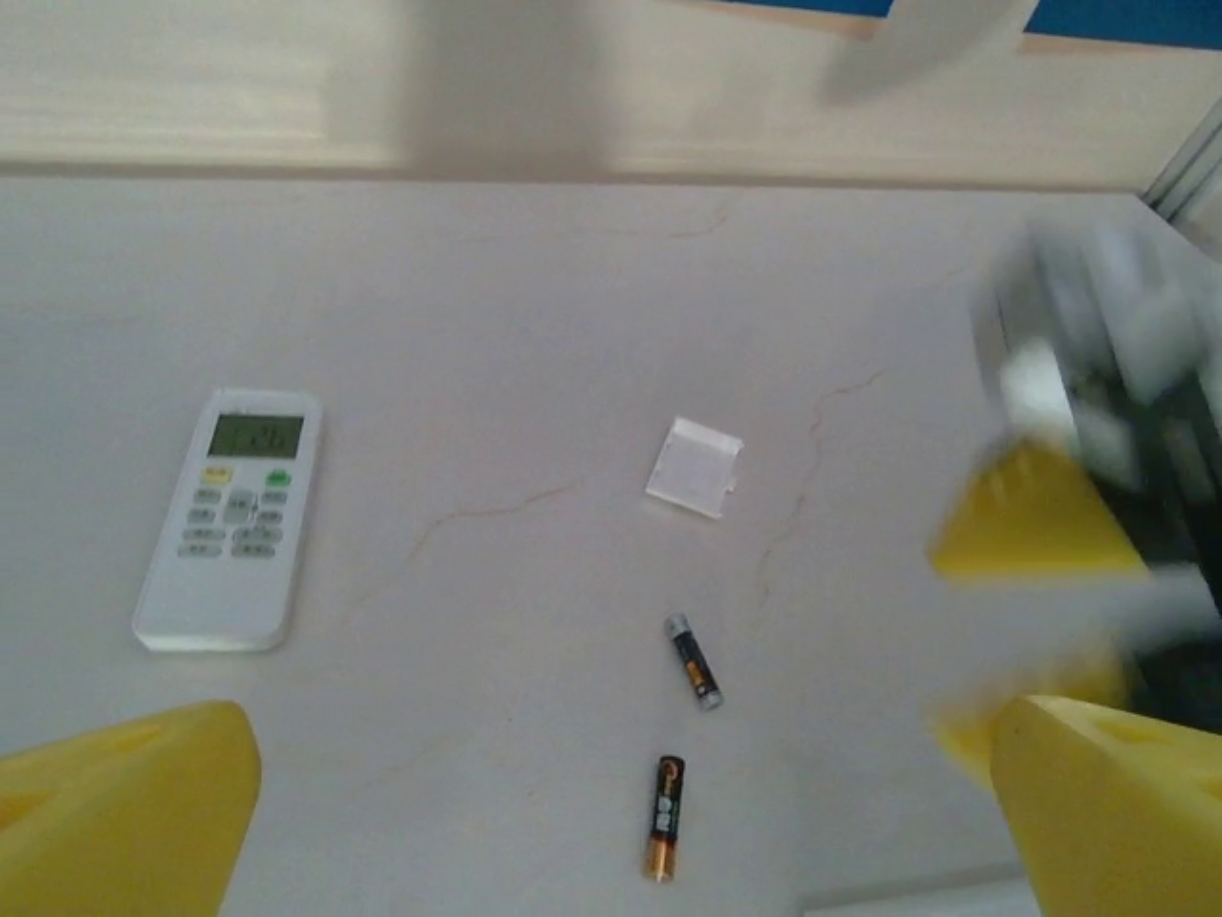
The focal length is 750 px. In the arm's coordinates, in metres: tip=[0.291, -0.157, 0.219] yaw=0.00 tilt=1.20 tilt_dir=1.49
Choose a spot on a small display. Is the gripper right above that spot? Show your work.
Small display: pixel (243, 434)
Where the gripper would land: below the picture
Error right in the picture ~ -0.140 m
Error up in the picture ~ 0.204 m
Picture right, in the arm's axes = (cos(yaw), sin(yaw)) = (cos(0.00), sin(0.00)) = (1.000, 0.000)
Picture up, in the arm's axes = (-sin(yaw), cos(yaw)) = (0.000, 1.000)
Move = error right * picture right + error up * picture up = -0.140 * (1.000, 0.000) + 0.204 * (0.000, 1.000) = (-0.140, 0.204) m
Goal = tip + move = (0.291, -0.157) + (-0.140, 0.204) = (0.151, 0.047) m
Distance to move = sqrt((-0.140)**2 + 0.204**2) = 0.247 m
Lined up (within 0.02 m)? 0.247 >= 0.02, so no
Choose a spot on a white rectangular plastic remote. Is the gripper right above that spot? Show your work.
White rectangular plastic remote: pixel (218, 583)
Where the gripper would land: below the picture
Error right in the picture ~ -0.126 m
Error up in the picture ~ 0.127 m
Picture right, in the arm's axes = (cos(yaw), sin(yaw)) = (cos(0.00), sin(0.00)) = (1.000, 0.000)
Picture up, in the arm's axes = (-sin(yaw), cos(yaw)) = (0.000, 1.000)
Move = error right * picture right + error up * picture up = -0.126 * (1.000, 0.000) + 0.127 * (0.000, 1.000) = (-0.126, 0.127) m
Goal = tip + move = (0.291, -0.157) + (-0.126, 0.127) = (0.165, -0.030) m
Distance to move = sqrt((-0.126)**2 + 0.127**2) = 0.179 m
Lined up (within 0.02 m)? 0.179 >= 0.02, so no
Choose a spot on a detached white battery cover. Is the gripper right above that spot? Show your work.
Detached white battery cover: pixel (694, 472)
Where the gripper would land: below the picture
Error right in the picture ~ 0.079 m
Error up in the picture ~ 0.225 m
Picture right, in the arm's axes = (cos(yaw), sin(yaw)) = (cos(0.00), sin(0.00)) = (1.000, 0.000)
Picture up, in the arm's axes = (-sin(yaw), cos(yaw)) = (0.000, 1.000)
Move = error right * picture right + error up * picture up = 0.079 * (1.000, 0.000) + 0.225 * (0.000, 1.000) = (0.079, 0.225) m
Goal = tip + move = (0.291, -0.157) + (0.079, 0.225) = (0.370, 0.068) m
Distance to move = sqrt(0.079**2 + 0.225**2) = 0.238 m
Lined up (within 0.02 m)? 0.238 >= 0.02, so no
